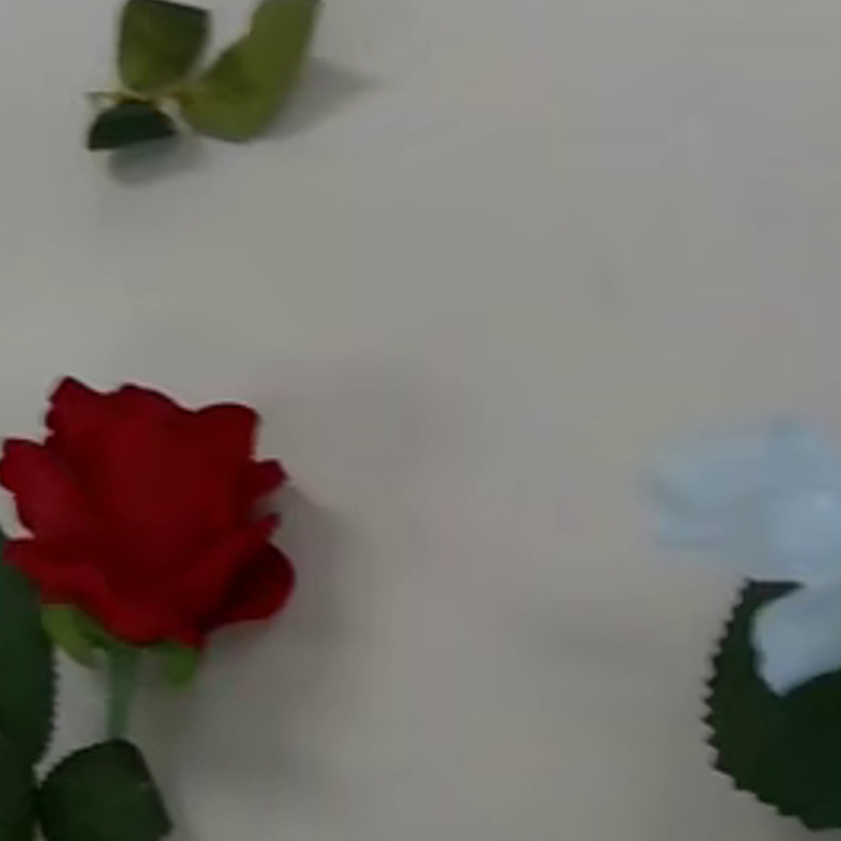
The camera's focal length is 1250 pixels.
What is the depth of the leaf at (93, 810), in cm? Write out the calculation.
Real size ≈ 3.3 cm
Endpoints: (44, 836), (154, 780)
Size in pixels = √((154 − 44)² + (836 − 780)²) = 123 px
Distance = focal length × real size ÷ size in pixels = 1250 × 3.3 ÷ 123 = 33.5 cm
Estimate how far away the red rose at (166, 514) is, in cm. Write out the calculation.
Real size ≈ 6.6 cm
Endpoints: (18, 508), (277, 520)
Size in pixels = √((277 − 18)² + (520 − 508)²) = 259 px
Distance = focal length × real size ÷ size in pixels = 1250 × 6.6 ÷ 259 = 31.9 cm
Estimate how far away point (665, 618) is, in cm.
28.1
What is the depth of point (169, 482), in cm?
30.7
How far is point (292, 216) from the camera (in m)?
0.390
